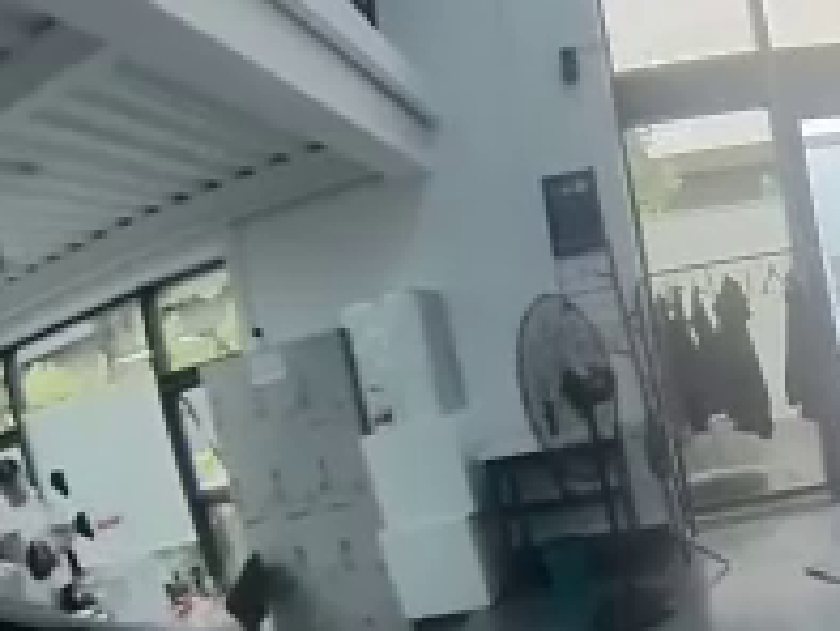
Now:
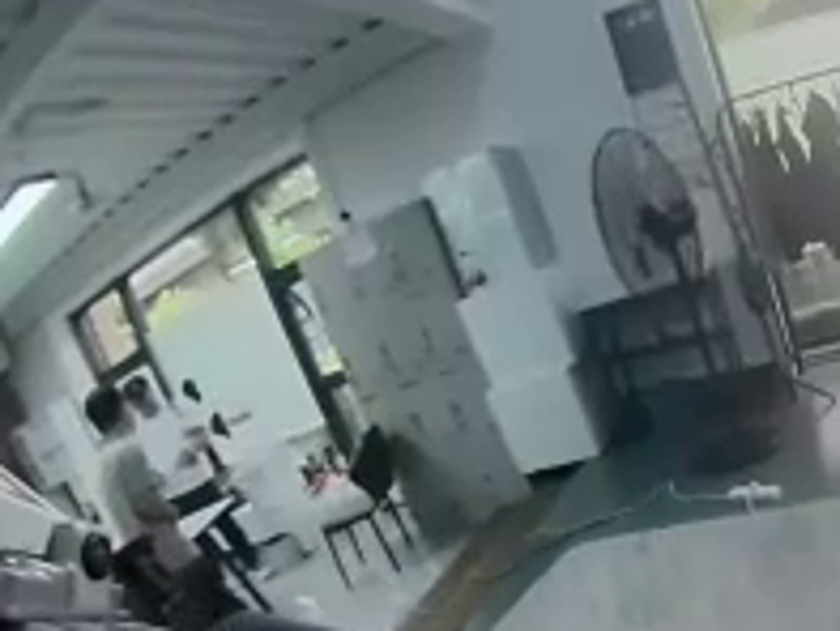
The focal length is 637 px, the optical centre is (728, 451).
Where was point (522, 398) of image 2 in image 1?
[416, 542]
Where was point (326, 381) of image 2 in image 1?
[205, 497]
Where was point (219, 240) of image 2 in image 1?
[112, 328]
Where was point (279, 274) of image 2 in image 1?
[174, 377]
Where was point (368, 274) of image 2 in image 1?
[272, 395]
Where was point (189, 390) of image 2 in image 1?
[58, 482]
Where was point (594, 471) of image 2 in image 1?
[485, 622]
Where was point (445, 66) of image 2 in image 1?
[380, 201]
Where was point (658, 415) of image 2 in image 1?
[556, 571]
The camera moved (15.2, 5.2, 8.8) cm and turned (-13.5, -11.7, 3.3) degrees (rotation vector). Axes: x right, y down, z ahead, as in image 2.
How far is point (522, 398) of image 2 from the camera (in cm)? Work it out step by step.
Same point in image 1: (416, 542)
Lens distortion: too large to triangulate
Depth ≈ 315.9 cm
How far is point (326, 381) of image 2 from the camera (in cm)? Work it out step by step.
Same point in image 1: (205, 497)
Lens distortion: too large to triangulate
Depth ≈ 391.6 cm
